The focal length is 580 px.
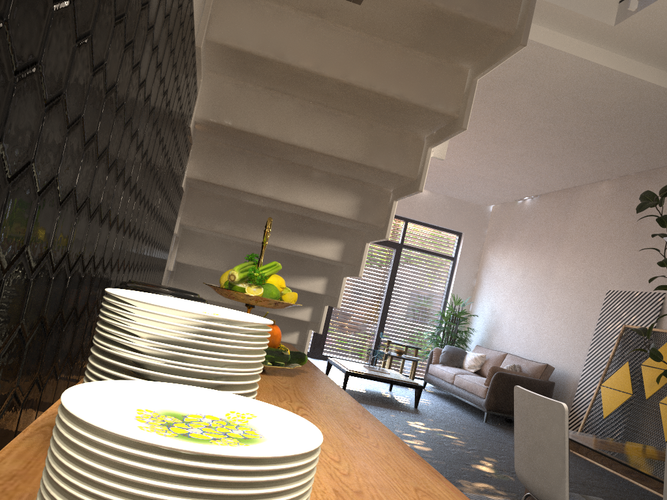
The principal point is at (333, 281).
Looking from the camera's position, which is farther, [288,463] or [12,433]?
[12,433]

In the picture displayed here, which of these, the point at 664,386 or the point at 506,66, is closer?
the point at 506,66

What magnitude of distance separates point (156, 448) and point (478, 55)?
1745 millimetres

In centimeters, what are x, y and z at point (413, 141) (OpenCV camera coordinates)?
(31, -54, 222)

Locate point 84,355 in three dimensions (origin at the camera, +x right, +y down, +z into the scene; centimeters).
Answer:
(-42, 12, 98)

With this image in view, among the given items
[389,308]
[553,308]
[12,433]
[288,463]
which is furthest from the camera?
[389,308]

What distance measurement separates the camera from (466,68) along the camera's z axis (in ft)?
6.36

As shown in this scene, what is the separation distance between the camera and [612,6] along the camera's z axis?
14.0 feet

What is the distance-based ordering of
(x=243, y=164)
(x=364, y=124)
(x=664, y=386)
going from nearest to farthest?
(x=364, y=124) → (x=243, y=164) → (x=664, y=386)

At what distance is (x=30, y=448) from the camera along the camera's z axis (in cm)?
64

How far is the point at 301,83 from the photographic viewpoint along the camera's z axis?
1955 millimetres

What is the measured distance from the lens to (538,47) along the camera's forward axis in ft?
15.0

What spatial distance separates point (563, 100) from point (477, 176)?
10.9 feet

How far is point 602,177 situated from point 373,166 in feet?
20.5

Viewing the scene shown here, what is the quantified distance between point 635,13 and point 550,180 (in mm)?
4167

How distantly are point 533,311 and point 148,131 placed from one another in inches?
337

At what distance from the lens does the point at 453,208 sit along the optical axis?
10.9 meters

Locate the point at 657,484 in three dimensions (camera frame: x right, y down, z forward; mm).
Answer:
(1308, 820, 2328)

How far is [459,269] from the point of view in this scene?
10943 millimetres

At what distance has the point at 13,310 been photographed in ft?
1.79

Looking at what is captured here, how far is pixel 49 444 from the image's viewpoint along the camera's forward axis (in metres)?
0.66

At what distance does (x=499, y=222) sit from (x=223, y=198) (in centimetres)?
877

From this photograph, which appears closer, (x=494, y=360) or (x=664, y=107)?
(x=664, y=107)
